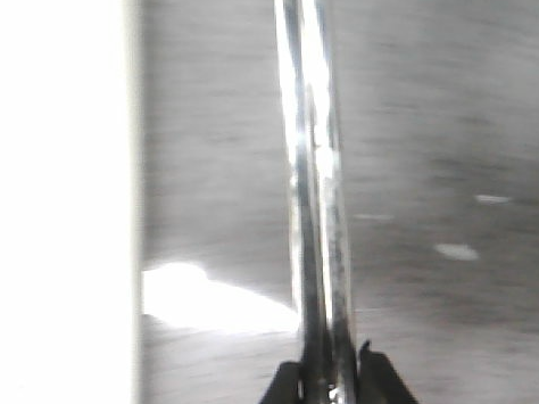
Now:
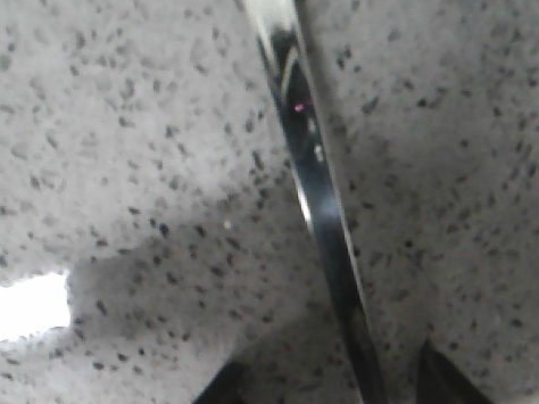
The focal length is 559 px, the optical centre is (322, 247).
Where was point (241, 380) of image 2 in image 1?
on the gripper
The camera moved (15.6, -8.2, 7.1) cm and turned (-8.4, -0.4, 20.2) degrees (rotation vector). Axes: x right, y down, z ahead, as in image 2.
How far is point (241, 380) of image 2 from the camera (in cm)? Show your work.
Same point in image 1: it moves with the camera, so can't triangulate
Estimated depth ≈ 10.3 cm
